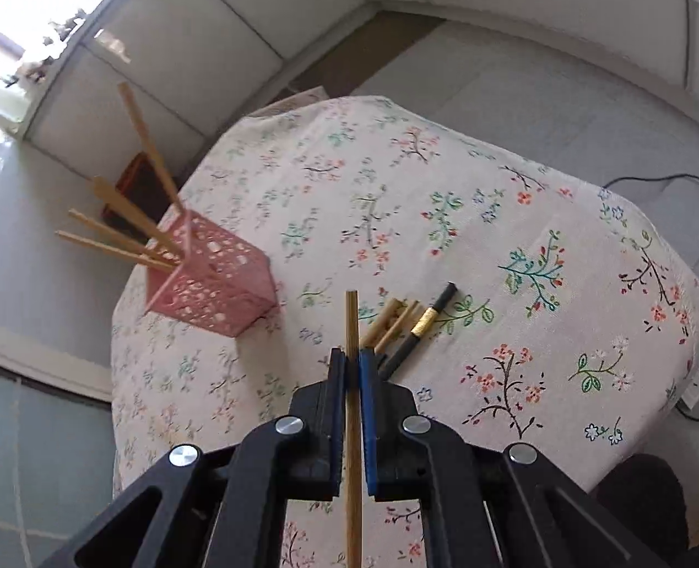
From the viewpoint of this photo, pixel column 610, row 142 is 0.405 metres away.
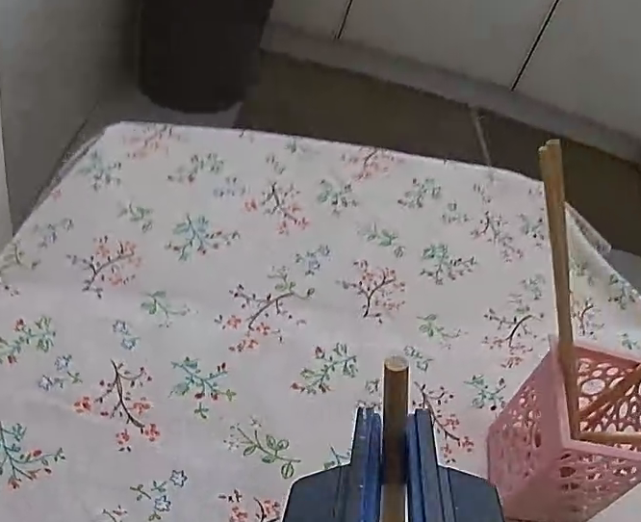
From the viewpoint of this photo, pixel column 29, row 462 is 0.292 metres away.
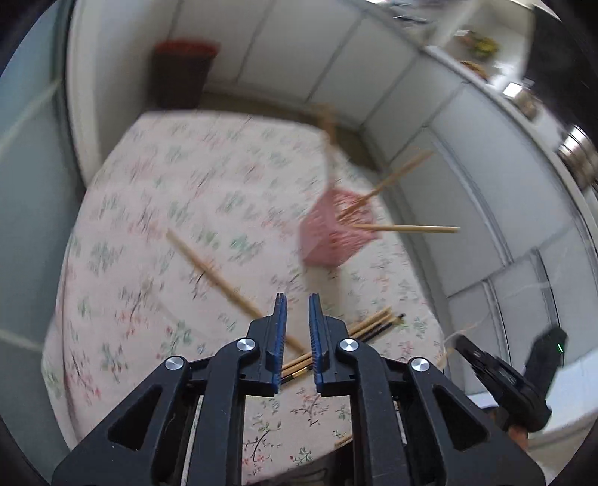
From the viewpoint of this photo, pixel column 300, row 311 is 0.304 metres away.
